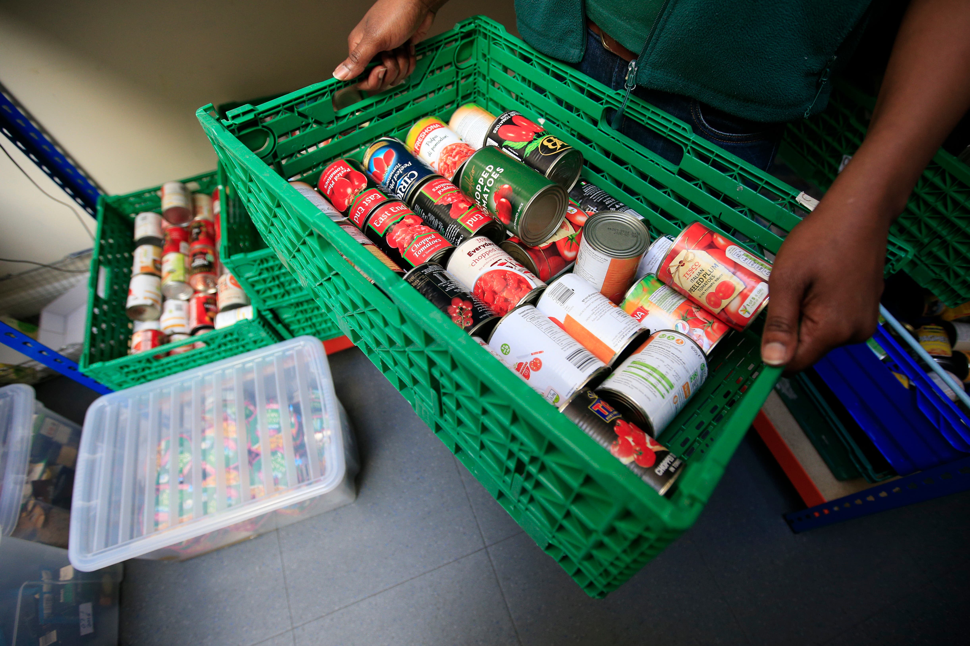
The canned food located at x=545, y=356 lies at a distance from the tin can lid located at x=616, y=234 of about 6.7 inches.
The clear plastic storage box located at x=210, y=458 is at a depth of 28.3 inches.
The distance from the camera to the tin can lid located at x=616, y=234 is 22.2 inches.
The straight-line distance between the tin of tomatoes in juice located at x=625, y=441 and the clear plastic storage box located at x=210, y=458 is 22.3 inches.
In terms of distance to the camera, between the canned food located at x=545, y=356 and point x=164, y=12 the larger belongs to point x=164, y=12.
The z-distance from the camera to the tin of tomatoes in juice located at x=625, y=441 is 17.4 inches.
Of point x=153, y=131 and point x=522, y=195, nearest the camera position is point x=522, y=195.
